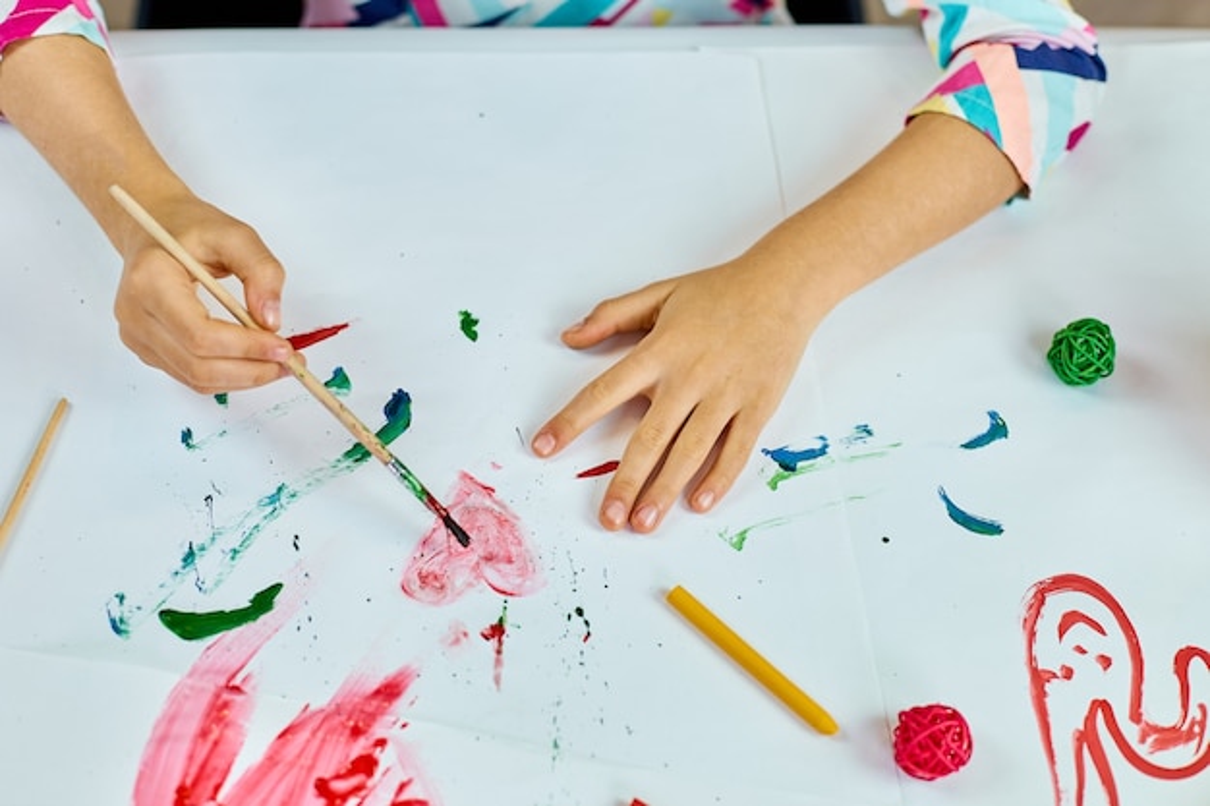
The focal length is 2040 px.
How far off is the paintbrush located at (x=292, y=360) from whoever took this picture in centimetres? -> 77
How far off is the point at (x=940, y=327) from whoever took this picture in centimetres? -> 85
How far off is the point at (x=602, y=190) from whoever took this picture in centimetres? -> 89
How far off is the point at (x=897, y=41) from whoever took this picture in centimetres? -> 96
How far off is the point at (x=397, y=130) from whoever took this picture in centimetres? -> 91
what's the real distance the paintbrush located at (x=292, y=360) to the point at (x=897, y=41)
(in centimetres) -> 35
